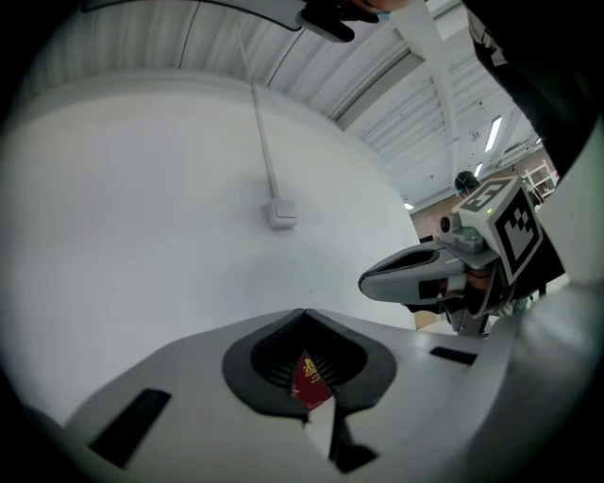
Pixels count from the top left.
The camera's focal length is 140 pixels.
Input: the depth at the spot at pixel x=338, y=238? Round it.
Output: 24 in.
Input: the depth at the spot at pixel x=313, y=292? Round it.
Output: 17 in.
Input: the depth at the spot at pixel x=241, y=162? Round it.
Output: 17 in.
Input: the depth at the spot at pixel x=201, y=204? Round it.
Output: 13 in.
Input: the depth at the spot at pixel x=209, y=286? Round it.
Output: 11 in.
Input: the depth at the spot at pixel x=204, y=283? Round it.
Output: 11 in.
